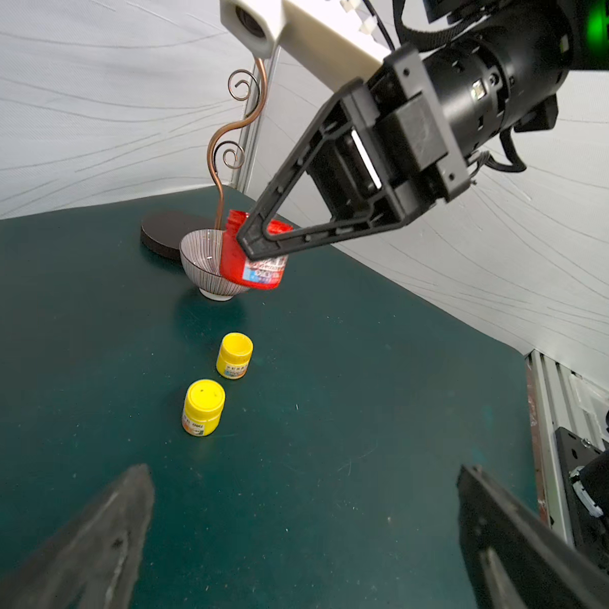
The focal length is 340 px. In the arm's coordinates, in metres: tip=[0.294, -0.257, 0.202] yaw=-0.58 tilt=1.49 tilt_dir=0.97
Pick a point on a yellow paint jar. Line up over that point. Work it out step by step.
Yellow paint jar: pixel (206, 394)
Spot straight below the gripper: below the image
Gap right in the image ≈ -0.044 m
Gap up in the image ≈ 0.155 m
Image right, in the arm's axes = (cos(yaw), sin(yaw)) = (cos(-0.58), sin(-0.58)) = (0.836, -0.548)
Image up, in the arm's axes = (-sin(yaw), cos(yaw)) = (0.548, 0.836)
Move = gap right × image right + gap up × image up = -0.044 × (0.836, -0.548) + 0.155 × (0.548, 0.836) = (0.048, 0.154) m
Goal = tip + move = (0.294, -0.257) + (0.048, 0.154) = (0.342, -0.103) m
Distance to move = √(0.048² + 0.154²) = 0.161 m
Lined up before the move (within 0.02 m)? 0.161 ≥ 0.02, so no
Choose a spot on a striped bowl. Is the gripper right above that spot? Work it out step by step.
Striped bowl: pixel (203, 242)
Spot straight below the gripper: below the image
Gap right in the image ≈ -0.108 m
Gap up in the image ≈ 0.377 m
Image right, in the arm's axes = (cos(yaw), sin(yaw)) = (cos(-0.58), sin(-0.58)) = (0.836, -0.548)
Image up, in the arm's axes = (-sin(yaw), cos(yaw)) = (0.548, 0.836)
Move = gap right × image right + gap up × image up = -0.108 × (0.836, -0.548) + 0.377 × (0.548, 0.836) = (0.116, 0.374) m
Goal = tip + move = (0.294, -0.257) + (0.116, 0.374) = (0.410, 0.117) m
Distance to move = √(0.116² + 0.374²) = 0.392 m
Lined up (within 0.02 m)? 0.392 ≥ 0.02, so no
